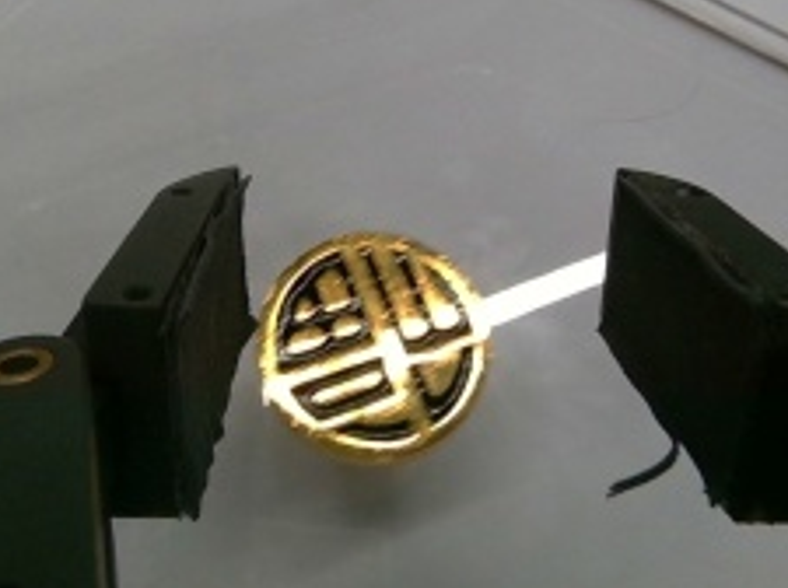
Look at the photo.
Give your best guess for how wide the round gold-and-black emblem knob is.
0.032 m

